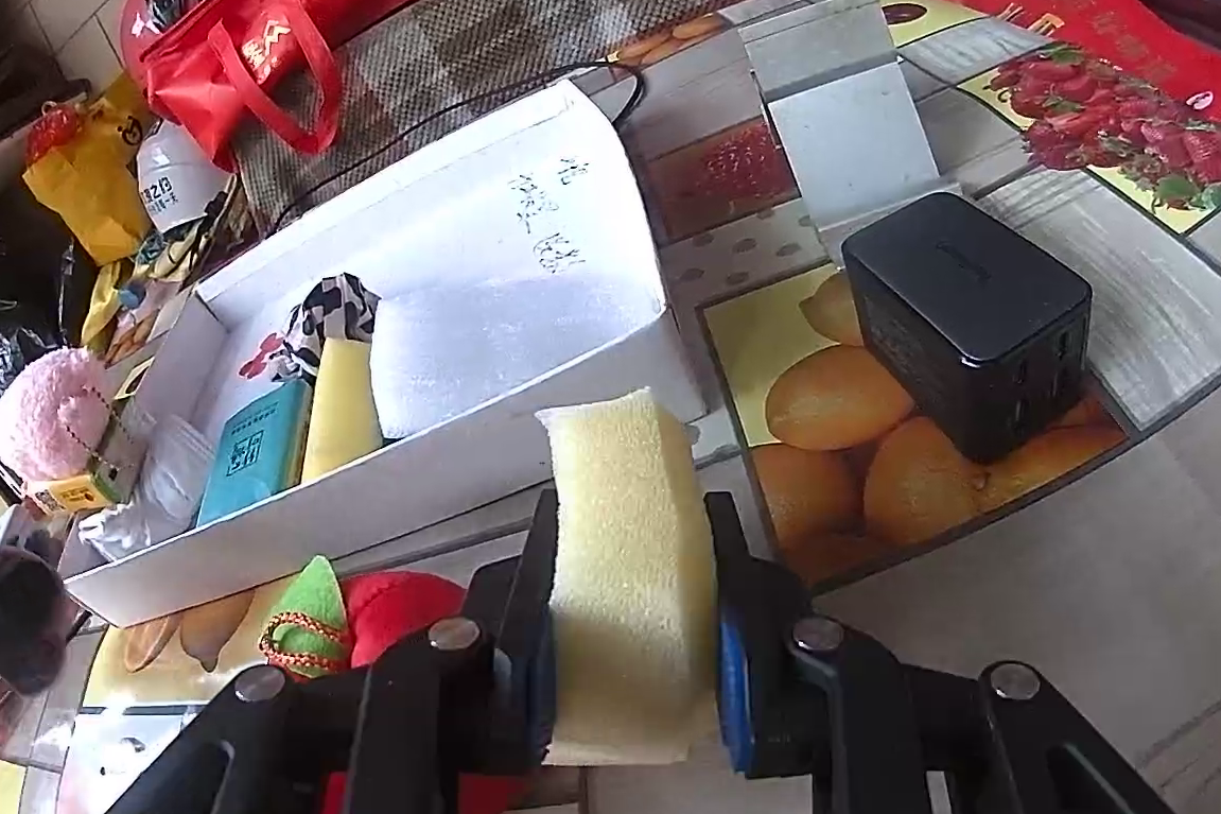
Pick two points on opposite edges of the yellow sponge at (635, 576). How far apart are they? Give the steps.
Actual span: about 2.2 cm
Edge pixels: (554, 579), (713, 575)
Span in the image = sqrt((713 - 554)^2 + (579 - 575)^2) = 159 px
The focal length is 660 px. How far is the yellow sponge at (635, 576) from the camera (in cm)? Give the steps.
Distance = focal length * actual span / span in the image = 660 * 2.2 / 159 = 9.1 cm
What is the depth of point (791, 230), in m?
0.247
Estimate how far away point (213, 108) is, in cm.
56.5
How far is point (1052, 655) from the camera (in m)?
0.102
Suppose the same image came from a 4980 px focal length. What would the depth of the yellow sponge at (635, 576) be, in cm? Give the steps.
Distance = focal length * actual span / span in the image = 4980 * 2.2 / 159 = 68.9 cm
